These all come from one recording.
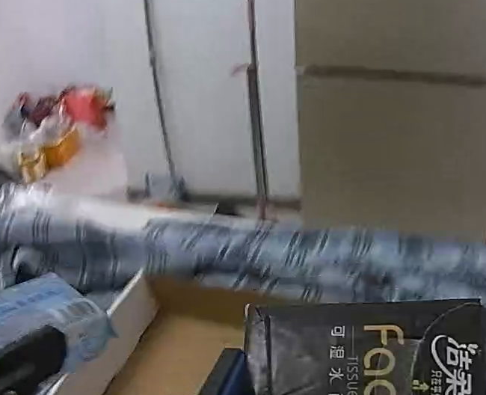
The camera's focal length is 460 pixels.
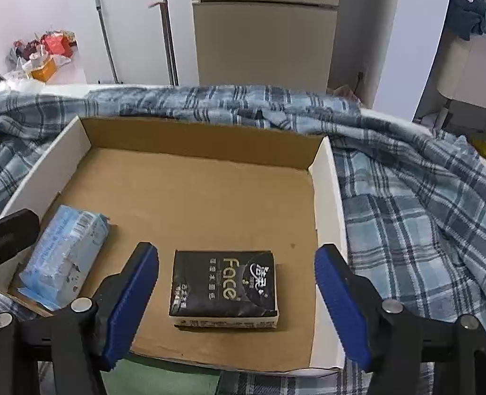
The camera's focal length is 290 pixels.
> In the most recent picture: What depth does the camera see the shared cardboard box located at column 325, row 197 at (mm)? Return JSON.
{"result_mm": 214}
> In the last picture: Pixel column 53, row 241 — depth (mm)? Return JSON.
{"result_mm": 172}
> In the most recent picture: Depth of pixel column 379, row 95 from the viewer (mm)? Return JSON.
{"result_mm": 1126}
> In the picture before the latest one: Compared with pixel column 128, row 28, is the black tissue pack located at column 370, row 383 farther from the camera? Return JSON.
{"result": false}
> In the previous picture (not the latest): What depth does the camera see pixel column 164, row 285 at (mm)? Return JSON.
{"result_mm": 337}
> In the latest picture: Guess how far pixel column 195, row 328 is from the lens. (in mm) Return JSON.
{"result_mm": 169}
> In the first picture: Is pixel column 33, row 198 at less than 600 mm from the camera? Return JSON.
{"result": true}
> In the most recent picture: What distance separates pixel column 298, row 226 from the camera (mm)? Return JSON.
{"result_mm": 224}
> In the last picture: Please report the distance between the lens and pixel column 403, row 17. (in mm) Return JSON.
{"result_mm": 835}
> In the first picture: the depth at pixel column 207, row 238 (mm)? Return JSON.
{"result_mm": 422}
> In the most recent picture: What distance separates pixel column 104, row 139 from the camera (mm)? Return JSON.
{"result_mm": 265}
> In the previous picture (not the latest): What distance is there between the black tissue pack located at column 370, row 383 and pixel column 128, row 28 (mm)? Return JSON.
{"result_mm": 1855}
